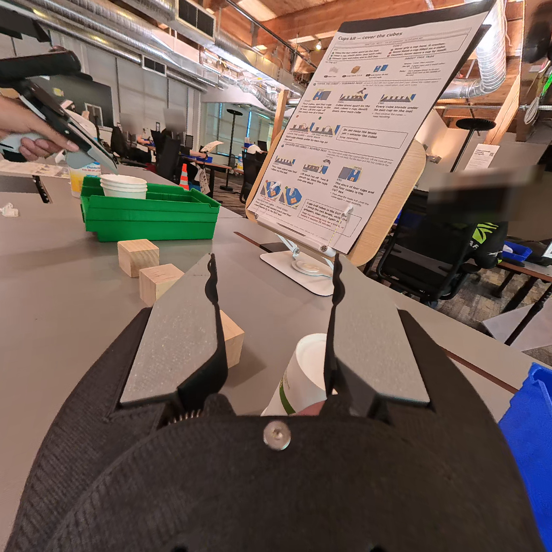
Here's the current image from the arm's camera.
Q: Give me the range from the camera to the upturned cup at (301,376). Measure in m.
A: 0.161 metres
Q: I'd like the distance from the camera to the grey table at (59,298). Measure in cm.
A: 32.7 centimetres
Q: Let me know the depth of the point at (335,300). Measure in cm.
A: 11.0 centimetres
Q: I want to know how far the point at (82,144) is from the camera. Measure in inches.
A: 16.0 inches
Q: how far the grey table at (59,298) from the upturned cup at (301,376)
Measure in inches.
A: 14.4 inches
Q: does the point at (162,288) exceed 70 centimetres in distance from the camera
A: no
